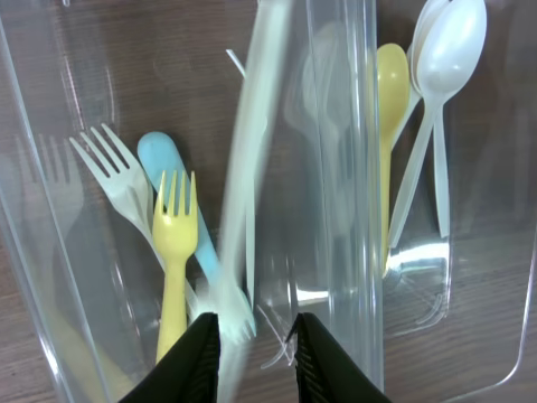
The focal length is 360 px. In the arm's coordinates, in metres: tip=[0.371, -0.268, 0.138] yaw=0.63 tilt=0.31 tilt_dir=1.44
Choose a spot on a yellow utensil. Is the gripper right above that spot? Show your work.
Yellow utensil: pixel (175, 233)
Spot straight below the gripper: (211, 203)
Error right in the picture ≈ -0.023 m
Error up in the picture ≈ -0.011 m
Picture right, in the arm's axes = (cos(yaw), sin(yaw)) = (cos(0.63), sin(0.63)) = (0.808, 0.589)
Picture up, in the arm's axes = (-sin(yaw), cos(yaw)) = (-0.589, 0.808)
Move = error right · picture right + error up · picture up = -0.023 · (0.808, 0.589) + (-0.011) · (-0.589, 0.808) = (-0.012, -0.022) m
New position = tip + move = (0.371, -0.268) + (-0.012, -0.022) = (0.359, -0.290) m
Length of the move = √((-0.012)² + (-0.022)²) = 0.025 m
Lined up (within 0.02 m)? 0.025 ≥ 0.02, so no
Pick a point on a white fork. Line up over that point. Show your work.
White fork: pixel (124, 184)
Spot straight below the gripper: (211, 203)
Error right in the picture ≈ -0.050 m
Error up in the picture ≈ 0.016 m
Picture right, in the arm's axes = (cos(yaw), sin(yaw)) = (cos(0.63), sin(0.63)) = (0.808, 0.589)
Picture up, in the arm's axes = (-sin(yaw), cos(yaw)) = (-0.589, 0.808)
Move = error right · picture right + error up · picture up = -0.050 · (0.808, 0.589) + 0.016 · (-0.589, 0.808) = (-0.050, -0.017) m
New position = tip + move = (0.371, -0.268) + (-0.050, -0.017) = (0.321, -0.285) m
Length of the move = √((-0.050)² + (-0.017)²) = 0.053 m
Lined up before moving (within 0.02 m)? 0.053 ≥ 0.02, so no
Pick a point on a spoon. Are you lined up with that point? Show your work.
Spoon: pixel (453, 45)
Spot straight below the gripper: (211, 203)
Error right in the picture ≈ 0.143 m
Error up in the picture ≈ 0.098 m
Picture right, in the arm's axes = (cos(yaw), sin(yaw)) = (cos(0.63), sin(0.63)) = (0.808, 0.589)
Picture up, in the arm's axes = (-sin(yaw), cos(yaw)) = (-0.589, 0.808)
Move = error right · picture right + error up · picture up = 0.143 · (0.808, 0.589) + 0.098 · (-0.589, 0.808) = (0.058, 0.163) m
New position = tip + move = (0.371, -0.268) + (0.058, 0.163) = (0.429, -0.105) m
Length of the move = √(0.058² + 0.163²) = 0.173 m
Lined up (within 0.02 m)? 0.173 ≥ 0.02, so no
